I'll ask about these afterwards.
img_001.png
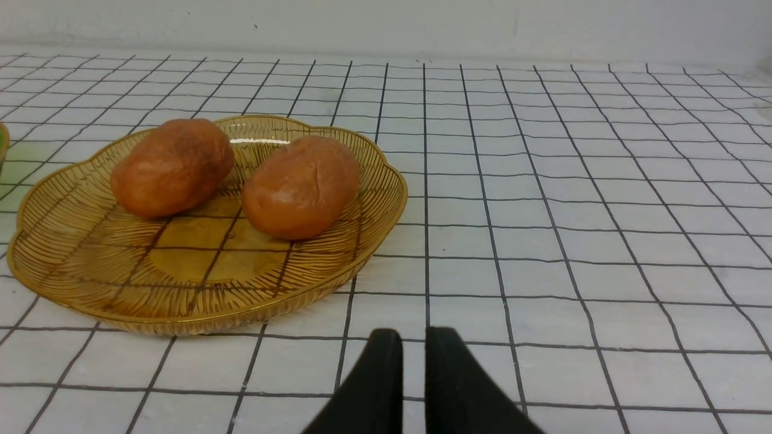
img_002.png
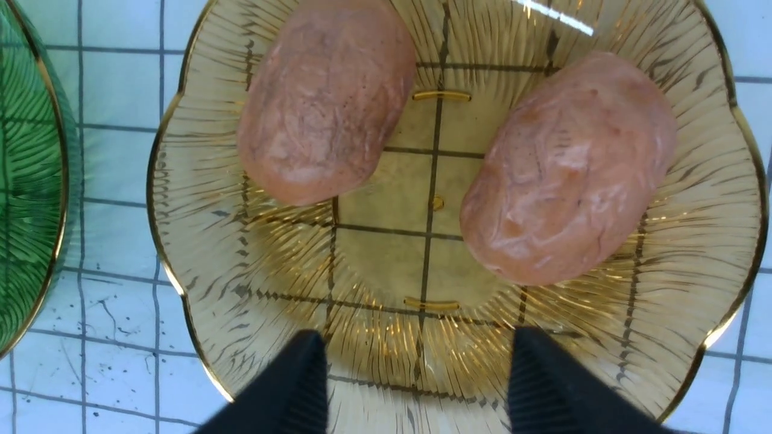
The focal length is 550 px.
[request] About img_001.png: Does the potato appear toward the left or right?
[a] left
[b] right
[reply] a
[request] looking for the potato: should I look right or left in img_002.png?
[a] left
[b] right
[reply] b
